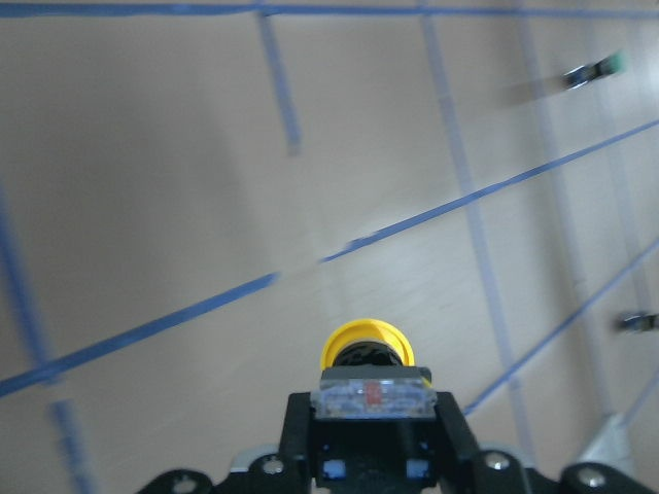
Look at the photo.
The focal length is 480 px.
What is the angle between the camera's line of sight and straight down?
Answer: 38°
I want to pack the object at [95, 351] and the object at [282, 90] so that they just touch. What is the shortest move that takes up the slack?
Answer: 12 centimetres
